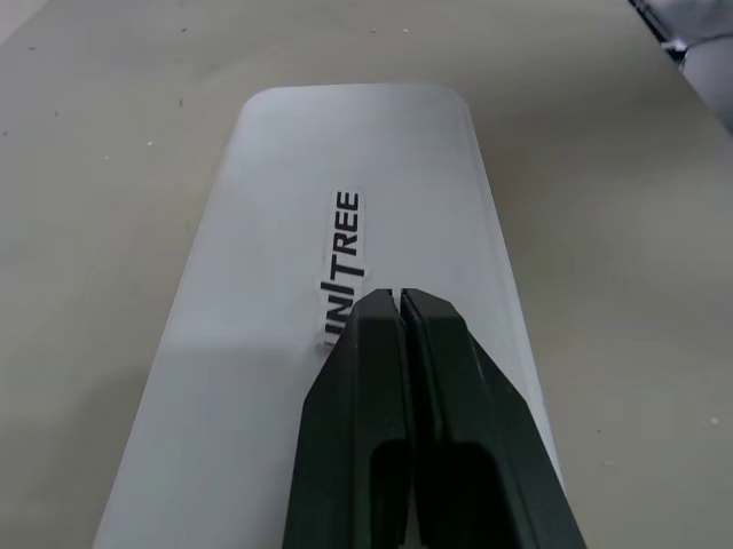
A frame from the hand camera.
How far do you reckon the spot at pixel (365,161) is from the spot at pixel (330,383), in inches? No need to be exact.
4 inches
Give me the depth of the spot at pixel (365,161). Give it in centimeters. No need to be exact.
14 centimeters
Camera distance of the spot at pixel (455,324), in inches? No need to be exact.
3 inches
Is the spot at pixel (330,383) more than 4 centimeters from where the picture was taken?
yes
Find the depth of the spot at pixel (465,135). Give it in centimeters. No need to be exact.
15 centimeters
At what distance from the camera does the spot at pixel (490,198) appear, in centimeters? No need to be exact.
13 centimeters
